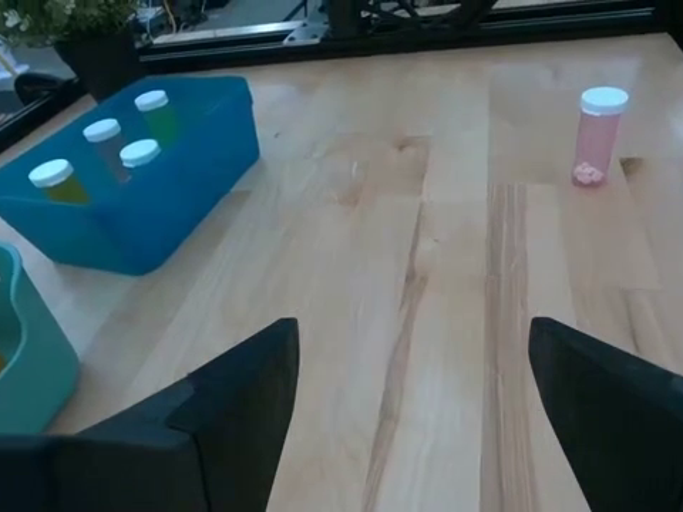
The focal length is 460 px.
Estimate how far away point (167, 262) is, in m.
0.324
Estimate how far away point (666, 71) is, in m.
0.425
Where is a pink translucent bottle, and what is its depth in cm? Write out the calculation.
Pixel: (604, 100)
Opposite edges: (594, 187), (606, 87)
Apparent size = √((606 - 594)² + (187 - 87)²) = 101 px
Real size ≈ 6.7 cm
Distance from the camera = focal length · real size / apparent size = 460 · 6.7 / 101 = 30.5 cm
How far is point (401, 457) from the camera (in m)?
0.199
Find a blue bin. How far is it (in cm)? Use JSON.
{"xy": [120, 233], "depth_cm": 28.8}
